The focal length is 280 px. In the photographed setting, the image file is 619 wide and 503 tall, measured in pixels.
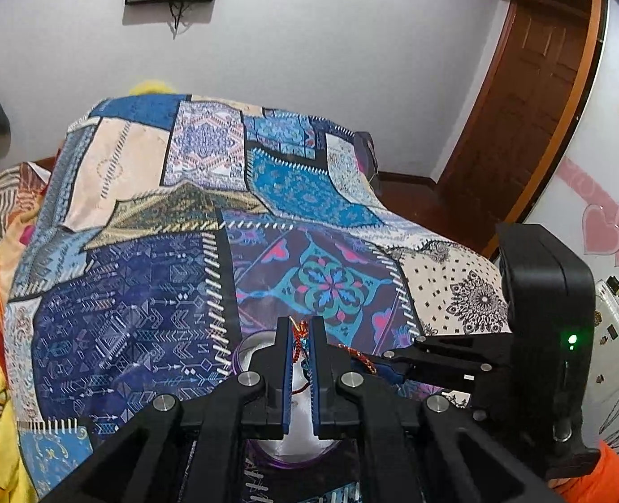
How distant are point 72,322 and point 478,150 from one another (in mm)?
2282

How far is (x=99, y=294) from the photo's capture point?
0.187m

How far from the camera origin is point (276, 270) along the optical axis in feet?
0.865

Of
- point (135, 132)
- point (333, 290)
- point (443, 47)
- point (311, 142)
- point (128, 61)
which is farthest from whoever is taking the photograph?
point (443, 47)

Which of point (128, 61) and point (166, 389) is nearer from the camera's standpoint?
point (166, 389)

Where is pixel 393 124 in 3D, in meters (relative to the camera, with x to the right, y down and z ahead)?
(0.580, -0.871, 1.686)

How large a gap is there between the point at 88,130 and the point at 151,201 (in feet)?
0.856

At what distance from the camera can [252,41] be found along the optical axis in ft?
3.341

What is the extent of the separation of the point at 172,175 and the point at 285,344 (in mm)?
474

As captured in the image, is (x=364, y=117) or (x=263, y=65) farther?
(x=364, y=117)

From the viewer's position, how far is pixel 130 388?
15.2 cm

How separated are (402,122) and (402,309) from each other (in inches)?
70.15

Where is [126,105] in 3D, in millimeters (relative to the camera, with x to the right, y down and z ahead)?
(-423, -344, 471)

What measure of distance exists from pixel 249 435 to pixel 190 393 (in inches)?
5.22

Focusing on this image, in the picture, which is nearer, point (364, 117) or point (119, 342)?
point (119, 342)

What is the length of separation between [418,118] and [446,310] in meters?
1.827

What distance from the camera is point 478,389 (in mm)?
112

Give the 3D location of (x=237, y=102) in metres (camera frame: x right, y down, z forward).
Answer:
(-0.199, -0.418, 0.674)

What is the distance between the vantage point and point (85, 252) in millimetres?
221

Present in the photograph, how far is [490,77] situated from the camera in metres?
1.439

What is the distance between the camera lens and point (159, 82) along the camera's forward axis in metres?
0.984

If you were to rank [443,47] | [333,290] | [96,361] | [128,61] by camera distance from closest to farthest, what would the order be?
[96,361] < [333,290] < [128,61] < [443,47]

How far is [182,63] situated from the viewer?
3.179ft
